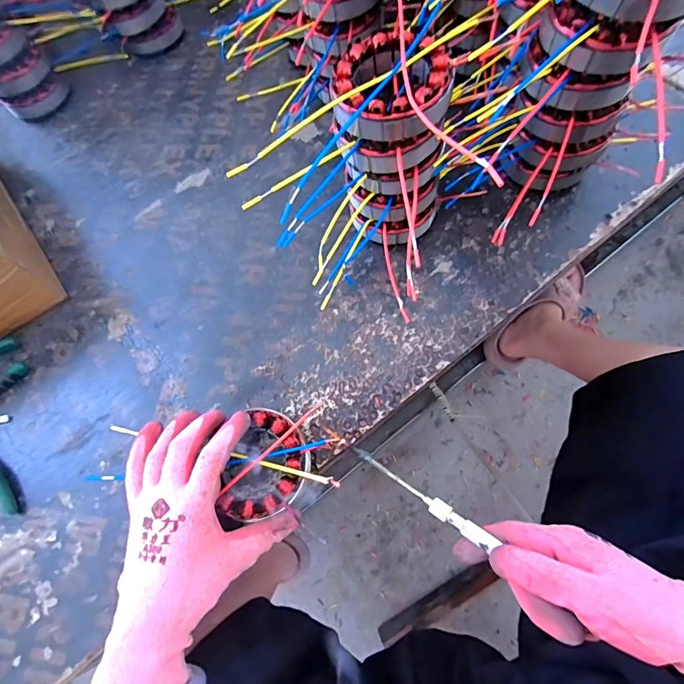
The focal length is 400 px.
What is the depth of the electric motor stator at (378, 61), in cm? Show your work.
Endpoints: (332, 86), (452, 86)
Physical size ≈ 8.6 cm
Apparent size = 452 − 332 = 120 px
Depth = focal length × physical size / apparent size = 400 × 8.6 / 120 = 28.7 cm
